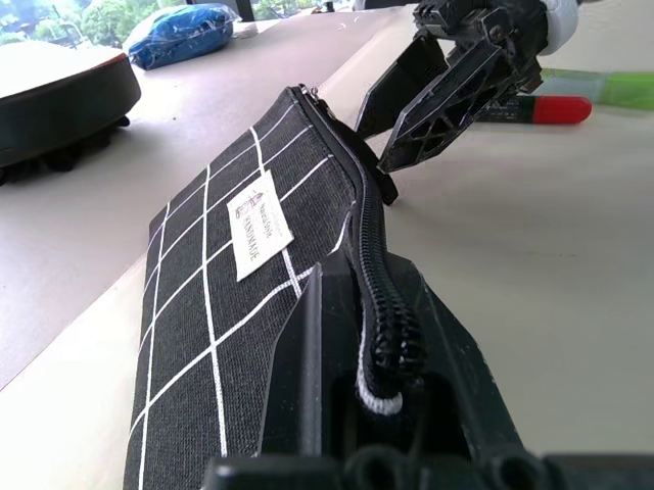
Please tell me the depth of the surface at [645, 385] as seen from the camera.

About 13.3 cm.

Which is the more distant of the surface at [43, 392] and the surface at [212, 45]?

The surface at [212, 45].

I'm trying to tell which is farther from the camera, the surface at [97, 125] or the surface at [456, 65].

The surface at [97, 125].

